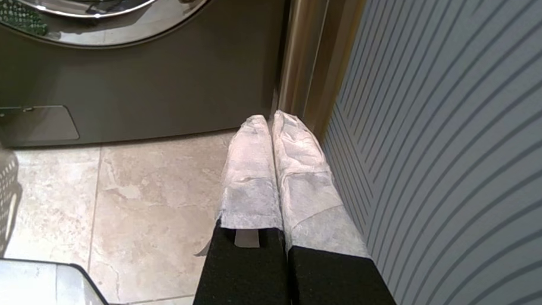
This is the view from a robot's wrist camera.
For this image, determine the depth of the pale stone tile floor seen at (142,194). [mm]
Approx. 838 mm.
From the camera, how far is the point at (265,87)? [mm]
Approx. 880 mm.
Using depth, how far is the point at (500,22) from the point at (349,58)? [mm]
Approx. 192 mm.
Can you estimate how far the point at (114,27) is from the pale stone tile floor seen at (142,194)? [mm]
Approx. 365 mm.
